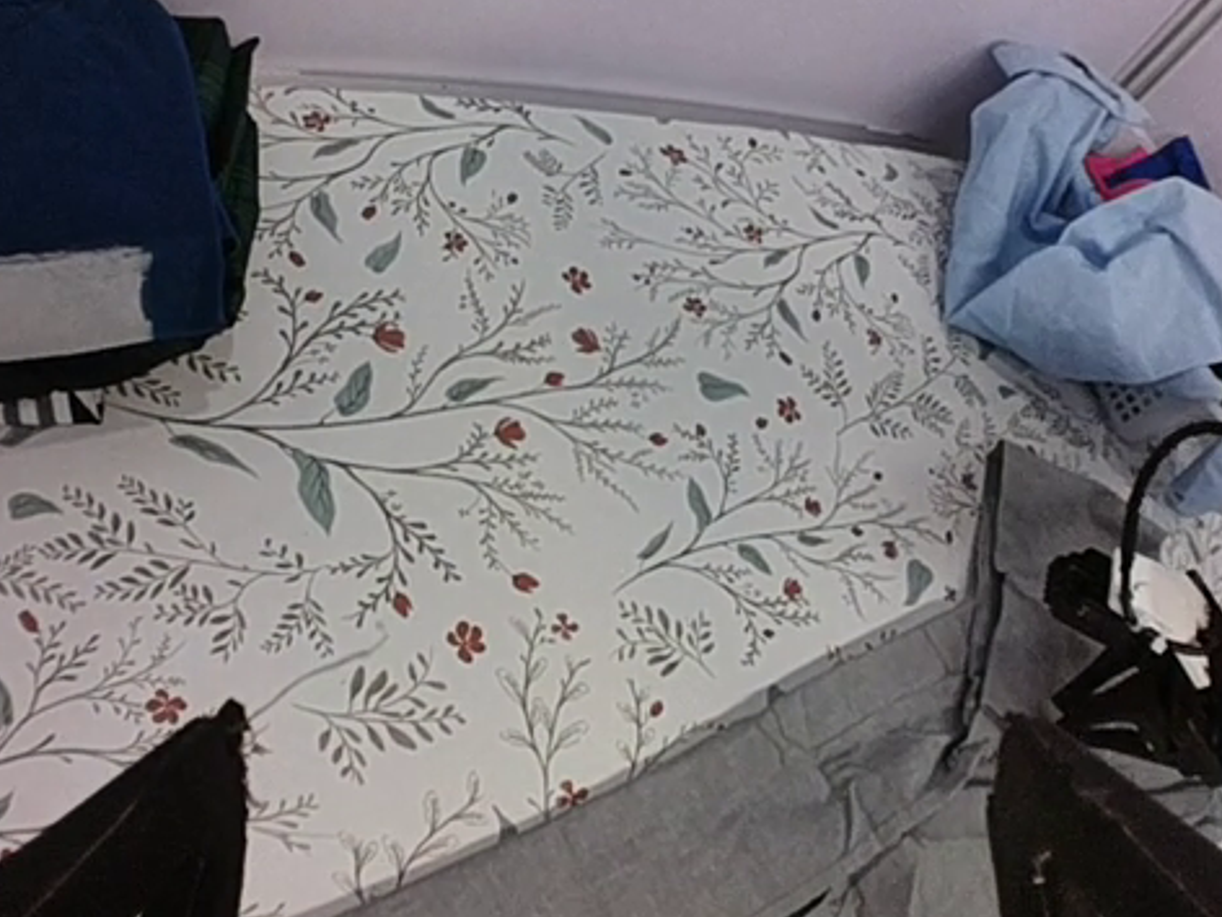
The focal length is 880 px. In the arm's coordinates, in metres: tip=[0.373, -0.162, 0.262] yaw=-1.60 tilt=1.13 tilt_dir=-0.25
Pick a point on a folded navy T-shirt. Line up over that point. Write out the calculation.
Folded navy T-shirt: pixel (3, 112)
Where the gripper would land: (330, 840)
Offset right in the picture ≈ -0.191 m
Offset up in the picture ≈ 0.225 m
Picture right, in the arm's axes = (cos(yaw), sin(yaw)) = (cos(-1.60), sin(-1.60)) = (-0.029, -1.000)
Picture up, in the arm's axes = (-sin(yaw), cos(yaw)) = (1.000, -0.029)
Move = offset right * picture right + offset up * picture up = -0.191 * (-0.029, -1.000) + 0.225 * (1.000, -0.029) = (0.231, 0.184) m
New position = tip + move = (0.373, -0.162) + (0.231, 0.184) = (0.604, 0.022) m
Distance to move = sqrt(0.231^2 + 0.184^2) = 0.295 m
Lined up already (within 0.02 m)? 0.295 >= 0.02, so no
